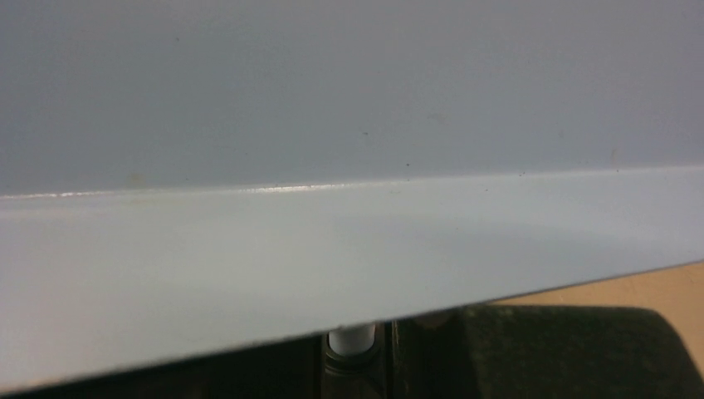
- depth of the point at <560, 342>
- 0.032 m.
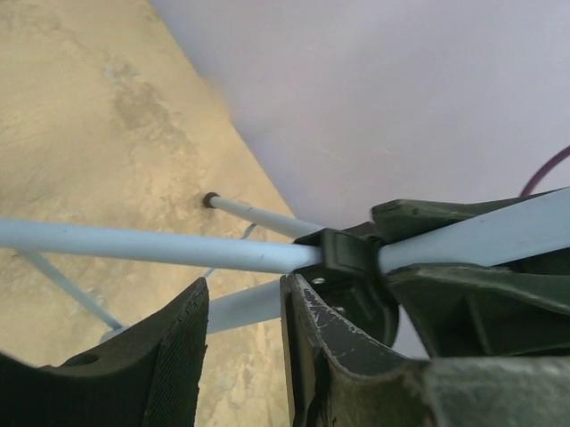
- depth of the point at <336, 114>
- 0.559 m.
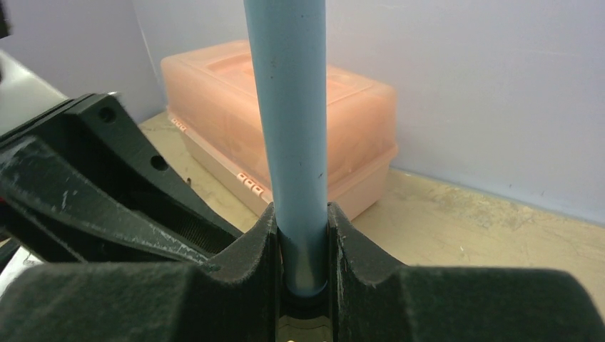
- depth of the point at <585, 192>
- 0.491 m.
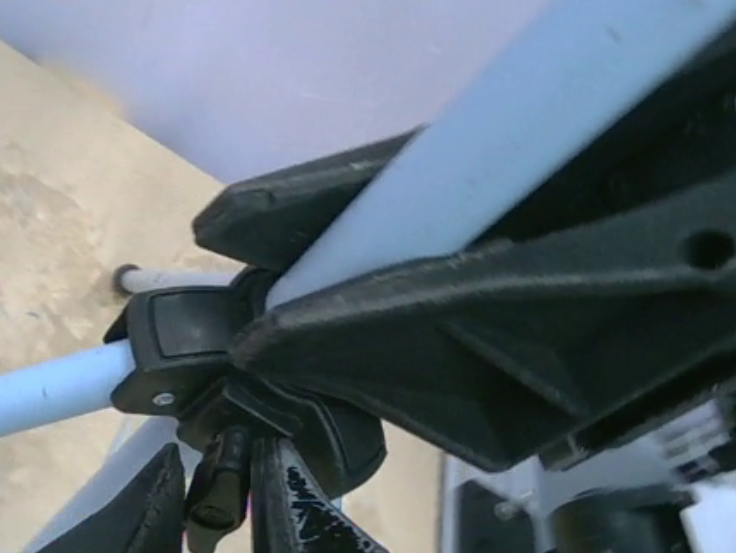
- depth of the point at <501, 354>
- 0.144 m.
